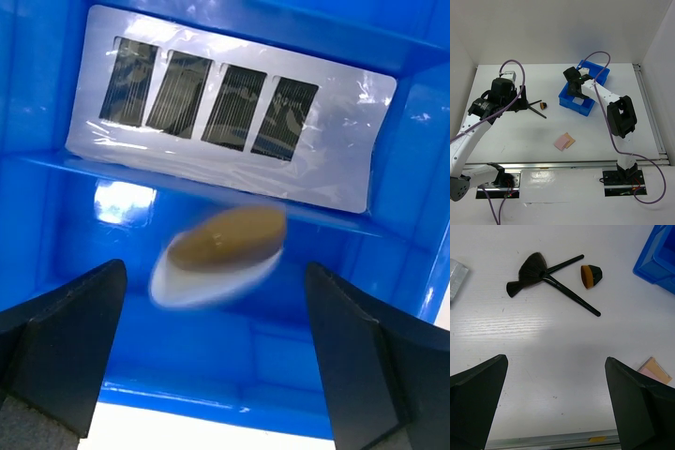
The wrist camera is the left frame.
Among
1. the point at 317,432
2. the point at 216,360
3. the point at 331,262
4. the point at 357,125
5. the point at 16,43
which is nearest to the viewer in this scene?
the point at 16,43

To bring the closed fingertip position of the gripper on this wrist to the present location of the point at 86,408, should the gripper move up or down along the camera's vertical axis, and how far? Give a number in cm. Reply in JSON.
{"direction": "down", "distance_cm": 3.8}

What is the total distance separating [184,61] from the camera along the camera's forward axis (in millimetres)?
196

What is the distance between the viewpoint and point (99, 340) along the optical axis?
0.401 ft

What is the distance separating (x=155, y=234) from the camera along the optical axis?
222 mm

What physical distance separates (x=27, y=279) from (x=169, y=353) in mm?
83

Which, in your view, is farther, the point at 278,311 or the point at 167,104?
the point at 278,311

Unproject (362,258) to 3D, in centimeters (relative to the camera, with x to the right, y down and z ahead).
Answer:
(7.7, 1.9, 20.6)

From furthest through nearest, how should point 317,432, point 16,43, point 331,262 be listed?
point 331,262 → point 317,432 → point 16,43

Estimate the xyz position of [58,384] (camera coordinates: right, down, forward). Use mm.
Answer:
(-42, 41, 94)

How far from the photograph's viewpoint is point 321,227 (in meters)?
0.222

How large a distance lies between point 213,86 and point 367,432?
0.174m

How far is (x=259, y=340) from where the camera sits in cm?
21.0

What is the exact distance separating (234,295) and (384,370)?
0.160m

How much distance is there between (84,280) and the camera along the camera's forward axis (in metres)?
0.117

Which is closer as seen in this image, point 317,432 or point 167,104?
point 317,432

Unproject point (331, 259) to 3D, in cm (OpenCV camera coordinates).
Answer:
(6.6, 2.2, 22.7)

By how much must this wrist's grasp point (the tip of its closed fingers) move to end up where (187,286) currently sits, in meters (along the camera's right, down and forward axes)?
(-0.012, 0.010, 0.021)

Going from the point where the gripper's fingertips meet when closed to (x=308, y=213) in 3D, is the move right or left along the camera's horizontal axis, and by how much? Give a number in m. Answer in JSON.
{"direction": "right", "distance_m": 0.046}

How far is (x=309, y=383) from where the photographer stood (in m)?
0.183

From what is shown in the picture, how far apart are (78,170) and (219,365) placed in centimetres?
11.3

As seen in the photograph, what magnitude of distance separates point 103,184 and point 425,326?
18.1 centimetres

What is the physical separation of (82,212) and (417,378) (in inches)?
7.78

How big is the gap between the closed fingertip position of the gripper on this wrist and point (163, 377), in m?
0.057

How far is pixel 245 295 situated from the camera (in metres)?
0.230

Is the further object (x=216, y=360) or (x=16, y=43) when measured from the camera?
(x=216, y=360)

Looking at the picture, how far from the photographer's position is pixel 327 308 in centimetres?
11.6
